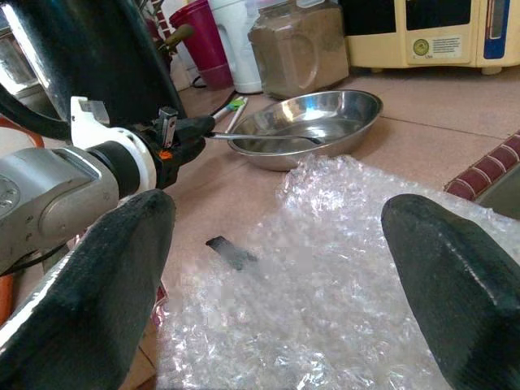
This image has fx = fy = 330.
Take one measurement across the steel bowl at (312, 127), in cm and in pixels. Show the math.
Physical span ≈ 14.8 cm
Endpoints: (234, 150), (382, 108)
Span in the image = sqrt((382 - 234)^2 + (150 - 108)^2) = 154 px
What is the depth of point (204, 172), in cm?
37.0
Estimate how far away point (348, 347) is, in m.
0.11
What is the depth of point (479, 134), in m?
0.27
